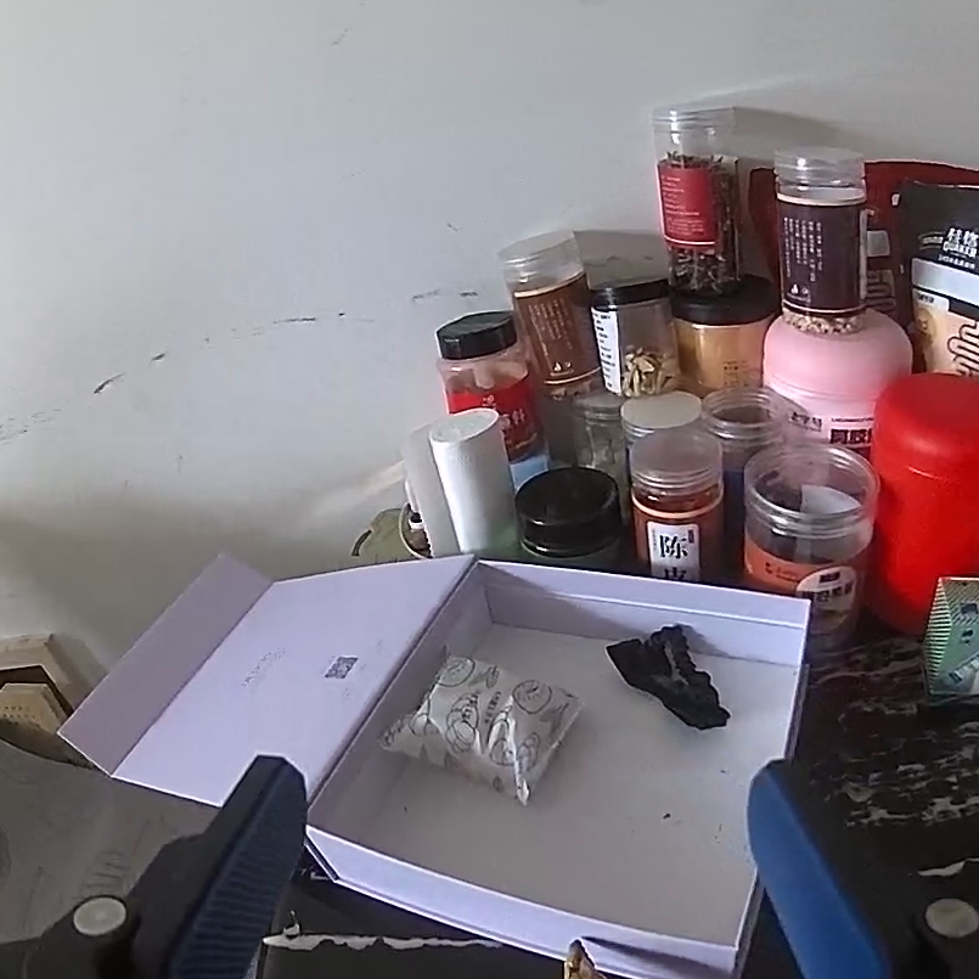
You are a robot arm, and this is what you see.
If the white printed packet at 483,730 were in the middle of the frame, which direction, left or right, would the camera turn to put the red canister there instead?
A) right B) left
Answer:
A
Going from the top of the image toward the bottom, which do you get to later: the red canister or the white printed packet at 483,730?
A) the red canister B) the white printed packet
Answer:
B
In a top-bottom mirrored copy of this photo, which side shows the red canister, right or left?
A) left B) right
Answer:
B
